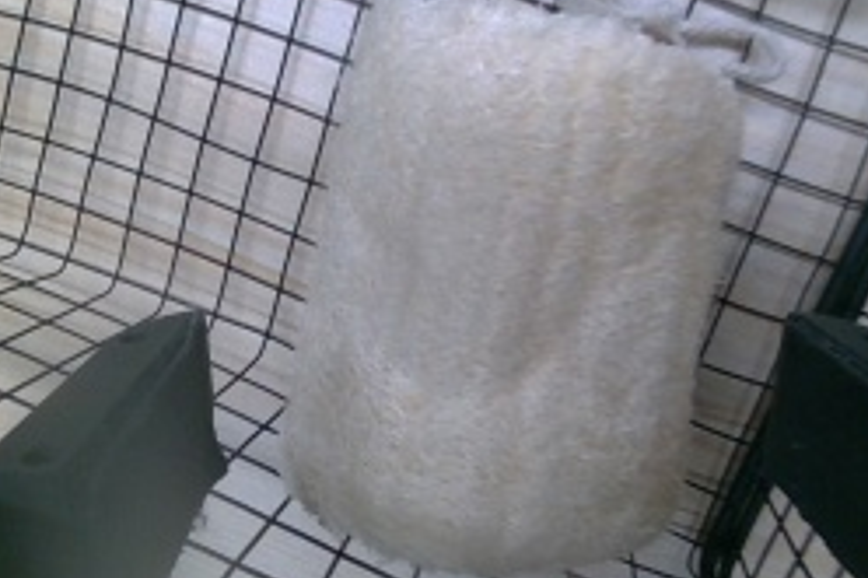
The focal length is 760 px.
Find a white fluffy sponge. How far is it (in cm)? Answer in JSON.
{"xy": [516, 292], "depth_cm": 9.9}
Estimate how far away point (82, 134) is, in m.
0.179
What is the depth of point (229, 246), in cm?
17.5
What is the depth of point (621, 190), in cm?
9.8
